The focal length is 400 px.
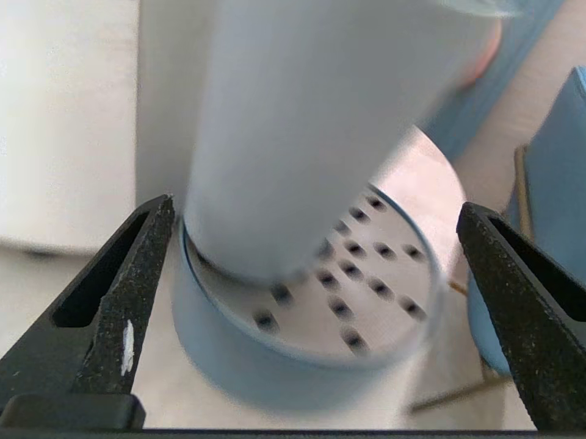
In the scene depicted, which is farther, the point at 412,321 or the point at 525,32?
the point at 525,32

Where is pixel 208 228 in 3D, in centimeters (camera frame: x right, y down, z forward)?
(-3.3, 0.3, 15.2)

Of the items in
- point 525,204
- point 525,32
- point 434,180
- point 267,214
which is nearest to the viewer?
point 267,214

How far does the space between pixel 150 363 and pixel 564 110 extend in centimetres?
108.2

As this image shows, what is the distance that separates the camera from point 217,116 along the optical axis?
0.13 meters

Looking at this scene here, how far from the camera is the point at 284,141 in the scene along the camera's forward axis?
0.12 meters

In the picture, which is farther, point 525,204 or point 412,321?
point 525,204

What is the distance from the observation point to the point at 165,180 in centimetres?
17.5

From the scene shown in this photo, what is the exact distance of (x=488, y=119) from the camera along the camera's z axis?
1440 millimetres

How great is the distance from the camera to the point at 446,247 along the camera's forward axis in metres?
0.28

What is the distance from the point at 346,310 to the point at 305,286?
0.02 metres

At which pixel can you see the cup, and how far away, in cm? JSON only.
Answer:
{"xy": [304, 134], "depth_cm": 11.4}

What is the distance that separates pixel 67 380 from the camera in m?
0.06

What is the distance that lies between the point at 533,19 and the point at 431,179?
1.25m

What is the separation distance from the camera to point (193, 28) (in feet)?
0.45

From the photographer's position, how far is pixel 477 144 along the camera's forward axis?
144.2 cm

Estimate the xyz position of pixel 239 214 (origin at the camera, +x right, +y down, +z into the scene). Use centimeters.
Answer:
(-1.9, -0.2, 14.0)

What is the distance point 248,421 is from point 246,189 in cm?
9.6
